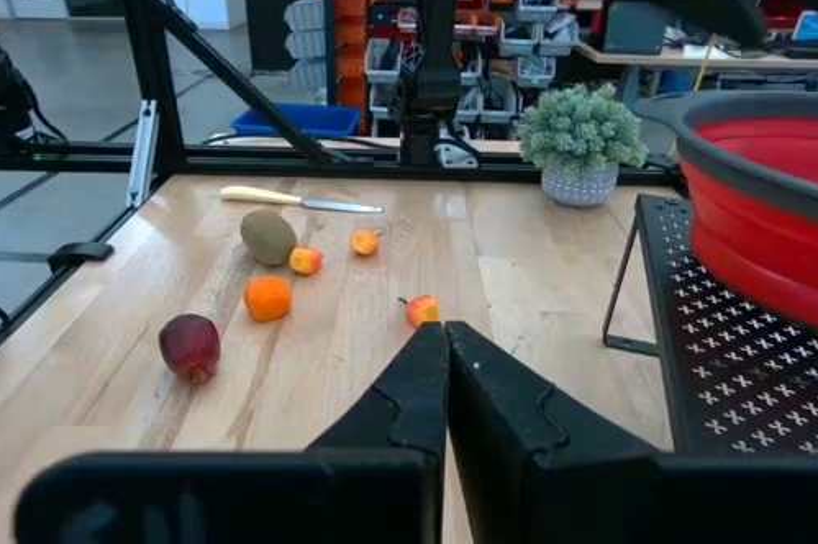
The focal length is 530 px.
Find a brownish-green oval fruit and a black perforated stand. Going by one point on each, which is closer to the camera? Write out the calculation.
Brownish-green oval fruit: pixel (268, 235), depth ≈ 54.4 cm
Black perforated stand: pixel (777, 390), depth ≈ 22.1 cm
Comparison: 22.1 < 54.4
Answer: black perforated stand
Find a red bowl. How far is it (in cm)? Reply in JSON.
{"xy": [797, 158], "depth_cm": 33.2}
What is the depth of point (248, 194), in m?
0.69
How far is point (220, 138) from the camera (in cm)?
88.4
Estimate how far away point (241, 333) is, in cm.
46.0
